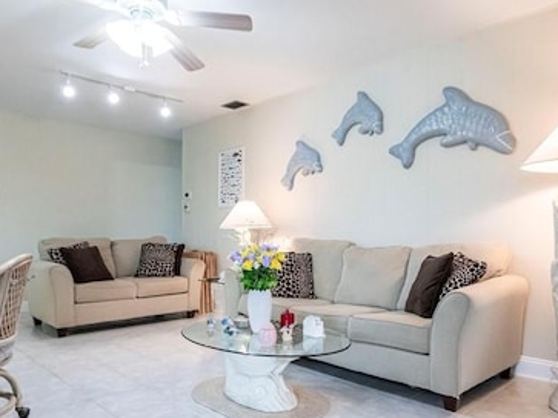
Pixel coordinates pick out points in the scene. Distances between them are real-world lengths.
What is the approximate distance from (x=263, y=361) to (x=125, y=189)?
4.67 metres

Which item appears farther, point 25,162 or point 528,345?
point 25,162

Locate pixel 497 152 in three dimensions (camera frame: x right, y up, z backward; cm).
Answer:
(154, 39, -305)

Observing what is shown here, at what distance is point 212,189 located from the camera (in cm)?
571

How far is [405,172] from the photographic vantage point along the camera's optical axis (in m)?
3.59

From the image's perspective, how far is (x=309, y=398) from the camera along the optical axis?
252cm

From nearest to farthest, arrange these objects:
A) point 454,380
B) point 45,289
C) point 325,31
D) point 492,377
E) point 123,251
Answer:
point 454,380 < point 492,377 < point 325,31 < point 45,289 < point 123,251

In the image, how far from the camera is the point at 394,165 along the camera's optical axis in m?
3.67

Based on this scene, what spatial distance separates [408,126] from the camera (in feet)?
11.8

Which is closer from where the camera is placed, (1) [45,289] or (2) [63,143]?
(1) [45,289]

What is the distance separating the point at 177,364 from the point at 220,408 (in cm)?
95

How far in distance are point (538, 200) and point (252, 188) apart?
304 centimetres

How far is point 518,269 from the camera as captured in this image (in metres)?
2.91

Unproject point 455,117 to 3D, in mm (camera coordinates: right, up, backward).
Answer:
(1313, 668, -3238)

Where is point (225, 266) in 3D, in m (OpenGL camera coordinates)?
(-0.64, -0.71, -5.35)

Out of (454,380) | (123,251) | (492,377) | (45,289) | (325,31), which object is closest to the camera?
(454,380)

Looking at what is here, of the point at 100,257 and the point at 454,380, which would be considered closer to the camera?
the point at 454,380

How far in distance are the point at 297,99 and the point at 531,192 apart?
2495mm

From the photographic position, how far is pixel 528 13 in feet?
9.56

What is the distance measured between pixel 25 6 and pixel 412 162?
2.88 meters

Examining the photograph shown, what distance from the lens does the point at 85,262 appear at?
4456 millimetres

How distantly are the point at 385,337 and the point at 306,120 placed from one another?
8.38 feet

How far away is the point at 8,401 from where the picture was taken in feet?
7.97
